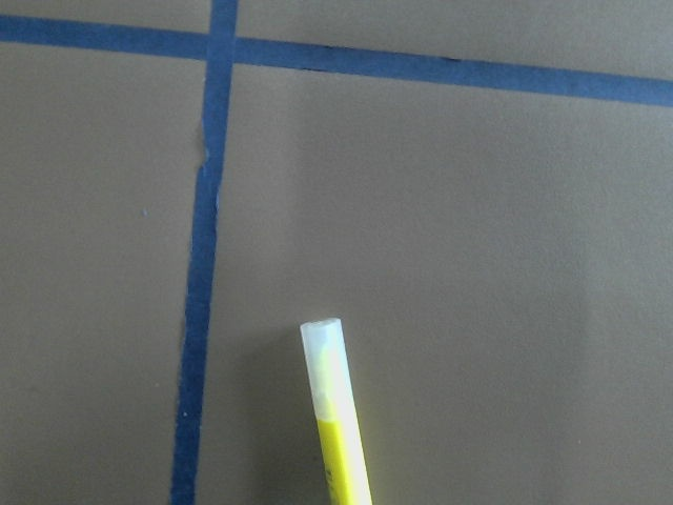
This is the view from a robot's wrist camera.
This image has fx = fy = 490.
Prompt: Please verify whether the lens is less than 100 mm from the spot at pixel column 565, row 422.
1: No 2: Yes
Response: 1

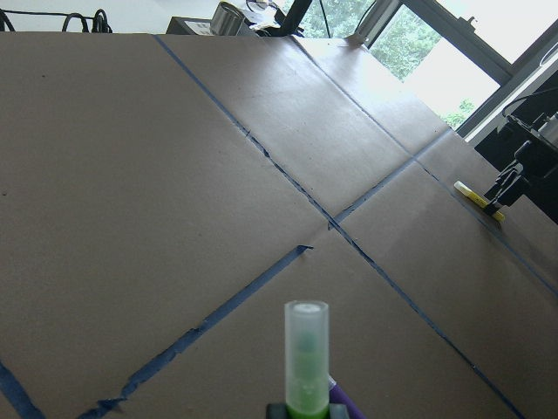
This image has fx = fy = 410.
Prompt: Please verify whether the lens is less than 200 mm from the spot at pixel column 149, row 350.
1: No 2: Yes
Response: 1

